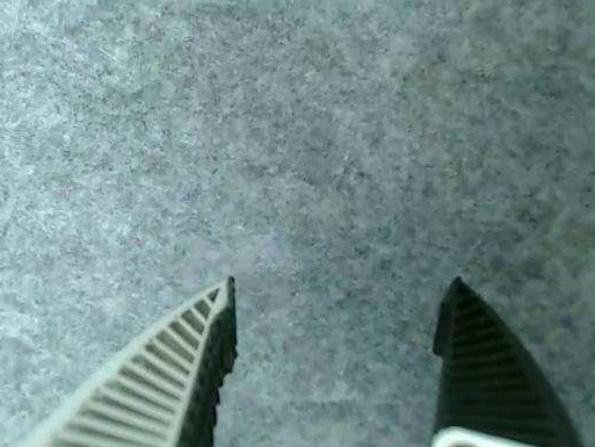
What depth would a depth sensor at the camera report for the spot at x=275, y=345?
0.163 metres.
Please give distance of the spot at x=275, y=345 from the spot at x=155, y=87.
0.087 metres.
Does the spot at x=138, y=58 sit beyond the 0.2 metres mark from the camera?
No.
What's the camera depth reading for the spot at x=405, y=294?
0.162 metres.
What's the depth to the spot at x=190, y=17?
0.158 metres.
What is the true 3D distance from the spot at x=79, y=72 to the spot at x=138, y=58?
0.019 metres.
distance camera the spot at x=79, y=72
0.159 metres.
